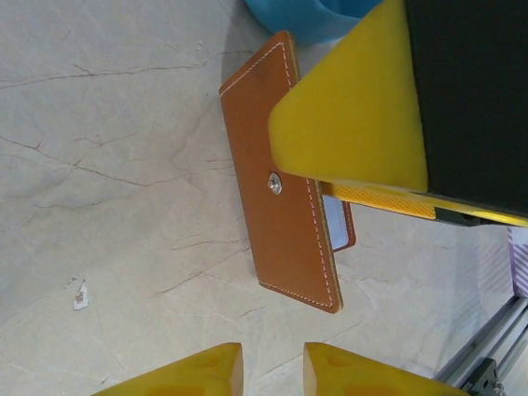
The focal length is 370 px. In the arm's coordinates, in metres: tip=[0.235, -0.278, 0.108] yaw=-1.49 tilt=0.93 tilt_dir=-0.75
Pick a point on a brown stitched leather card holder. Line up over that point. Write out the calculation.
Brown stitched leather card holder: pixel (281, 223)
Where the gripper would land: (123, 325)
Offset right in the image ≈ 0.050 m
Offset up in the image ≈ 0.044 m
Image right, in the arm's axes = (cos(yaw), sin(yaw)) = (cos(-1.49), sin(-1.49)) = (0.081, -0.997)
Image up, in the arm's axes = (-sin(yaw), cos(yaw)) = (0.997, 0.081)
Move = offset right × image right + offset up × image up = 0.050 × (0.081, -0.997) + 0.044 × (0.997, 0.081) = (0.048, -0.046) m
New position = tip + move = (0.235, -0.278) + (0.048, -0.046) = (0.283, -0.324) m
Distance to move = √(0.048² + (-0.046)²) = 0.066 m
Already lined up (within 0.02 m)? 0.066 ≥ 0.02, so no
